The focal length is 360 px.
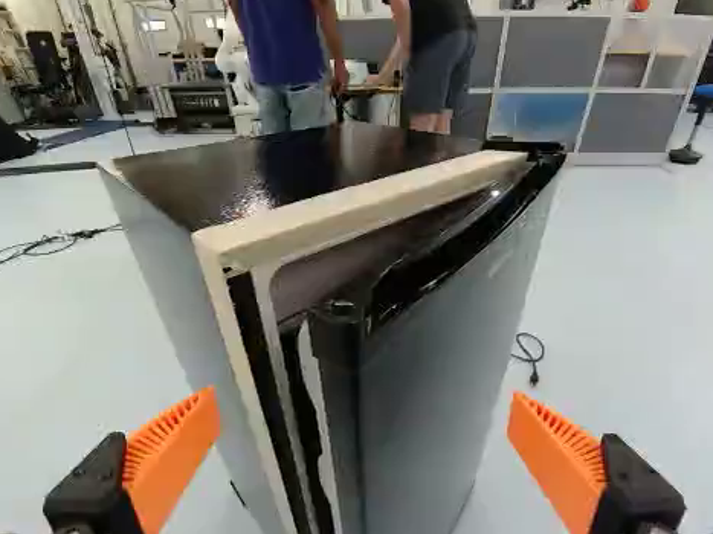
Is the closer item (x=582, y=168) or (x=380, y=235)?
(x=380, y=235)

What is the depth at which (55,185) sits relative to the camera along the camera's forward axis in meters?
3.51

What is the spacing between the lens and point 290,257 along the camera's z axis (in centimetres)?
30.2

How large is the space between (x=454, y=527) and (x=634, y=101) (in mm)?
4039

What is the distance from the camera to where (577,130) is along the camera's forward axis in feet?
11.61

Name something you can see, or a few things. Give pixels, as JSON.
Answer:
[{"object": "fridge", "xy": [179, 249]}]

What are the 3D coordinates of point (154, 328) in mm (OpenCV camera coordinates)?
(-818, 256, 1487)

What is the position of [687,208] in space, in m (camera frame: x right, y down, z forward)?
(2.393, -0.421, 2.621)

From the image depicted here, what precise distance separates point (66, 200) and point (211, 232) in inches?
142.12

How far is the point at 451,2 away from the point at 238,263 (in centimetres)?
233.5

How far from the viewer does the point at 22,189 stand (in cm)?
339.6

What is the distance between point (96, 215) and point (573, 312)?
3.07 metres

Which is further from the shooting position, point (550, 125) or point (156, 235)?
point (550, 125)

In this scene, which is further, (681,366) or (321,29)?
(321,29)

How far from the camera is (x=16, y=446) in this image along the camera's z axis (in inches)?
39.32

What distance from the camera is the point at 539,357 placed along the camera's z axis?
1.29m

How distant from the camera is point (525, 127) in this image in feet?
11.69

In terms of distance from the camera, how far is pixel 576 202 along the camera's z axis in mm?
2787
